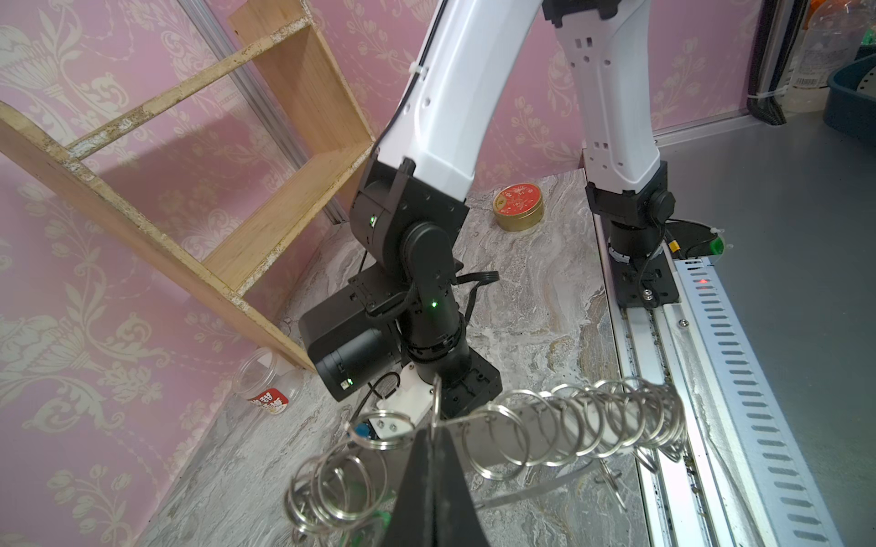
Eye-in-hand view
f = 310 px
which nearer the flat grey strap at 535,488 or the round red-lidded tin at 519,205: The flat grey strap.
